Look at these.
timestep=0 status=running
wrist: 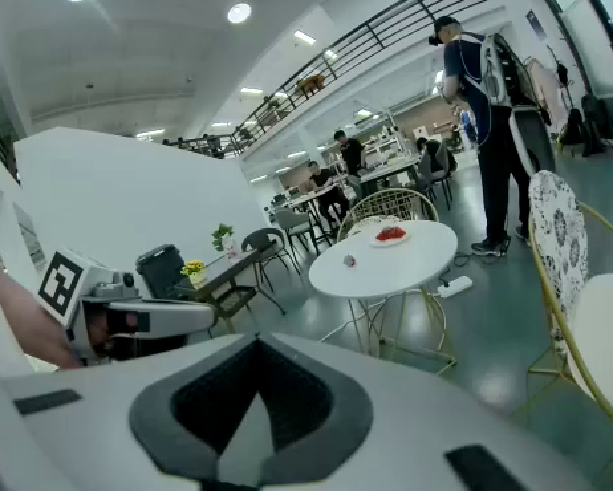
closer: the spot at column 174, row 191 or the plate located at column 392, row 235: The plate located at column 392, row 235
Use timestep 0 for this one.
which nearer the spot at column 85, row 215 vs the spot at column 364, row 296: The spot at column 364, row 296
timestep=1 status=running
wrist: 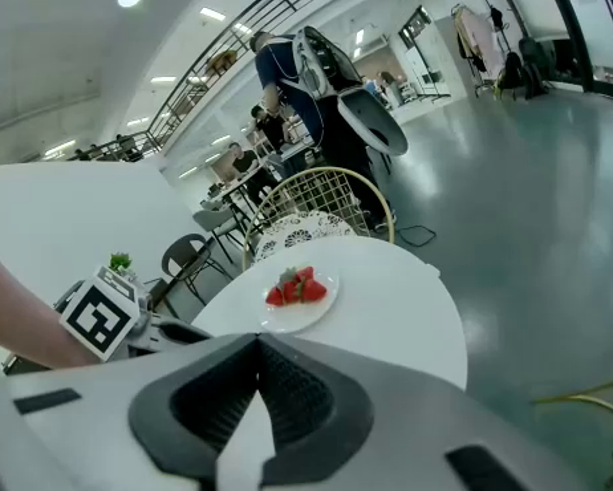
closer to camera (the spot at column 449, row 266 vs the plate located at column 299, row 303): The plate located at column 299, row 303
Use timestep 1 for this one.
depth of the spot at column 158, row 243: 2.69 meters
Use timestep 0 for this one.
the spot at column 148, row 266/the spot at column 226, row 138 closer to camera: The spot at column 148, row 266
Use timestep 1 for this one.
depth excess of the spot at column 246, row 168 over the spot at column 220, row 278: 0.57 meters
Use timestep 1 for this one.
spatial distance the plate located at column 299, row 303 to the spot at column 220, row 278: 2.24 meters
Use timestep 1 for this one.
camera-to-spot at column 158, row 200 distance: 2.95 meters
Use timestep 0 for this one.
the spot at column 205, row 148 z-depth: 5.12 meters
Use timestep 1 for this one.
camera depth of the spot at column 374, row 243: 0.35 meters
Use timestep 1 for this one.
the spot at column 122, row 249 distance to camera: 2.12 meters
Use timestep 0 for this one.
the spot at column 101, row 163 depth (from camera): 1.89 meters
